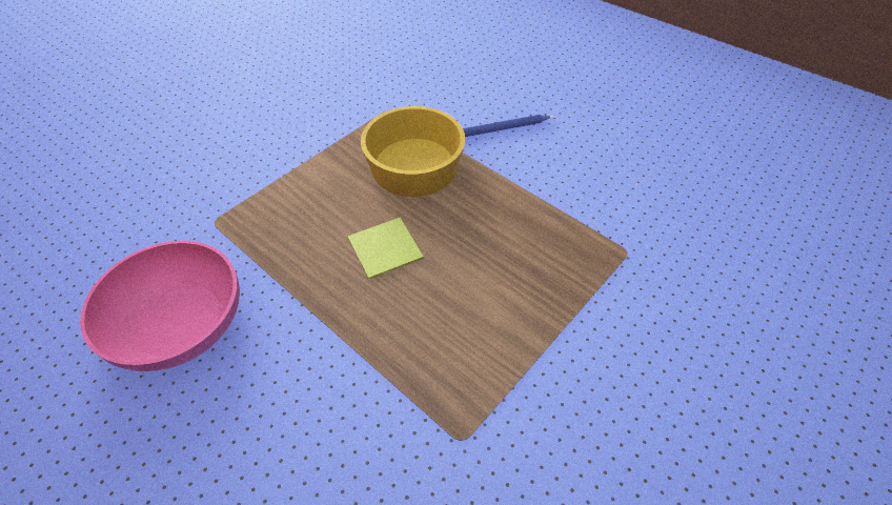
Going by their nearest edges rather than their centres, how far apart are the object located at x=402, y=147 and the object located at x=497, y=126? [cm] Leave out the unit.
1.1
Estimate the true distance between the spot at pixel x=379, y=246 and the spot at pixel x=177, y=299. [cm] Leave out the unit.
16.5
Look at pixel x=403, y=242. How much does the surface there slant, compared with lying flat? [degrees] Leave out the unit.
0
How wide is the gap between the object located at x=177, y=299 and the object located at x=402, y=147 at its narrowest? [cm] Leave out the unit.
14.8
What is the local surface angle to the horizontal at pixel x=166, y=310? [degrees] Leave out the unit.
0
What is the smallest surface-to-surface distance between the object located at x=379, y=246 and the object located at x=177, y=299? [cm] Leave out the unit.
9.6
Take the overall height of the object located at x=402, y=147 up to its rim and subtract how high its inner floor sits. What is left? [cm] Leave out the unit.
3.2
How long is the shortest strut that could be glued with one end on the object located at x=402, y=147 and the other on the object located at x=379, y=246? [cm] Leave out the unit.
2.8
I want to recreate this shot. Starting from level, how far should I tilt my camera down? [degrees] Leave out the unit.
51
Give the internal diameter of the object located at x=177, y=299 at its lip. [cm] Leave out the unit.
10.2
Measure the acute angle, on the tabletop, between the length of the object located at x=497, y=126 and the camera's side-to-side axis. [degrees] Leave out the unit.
16
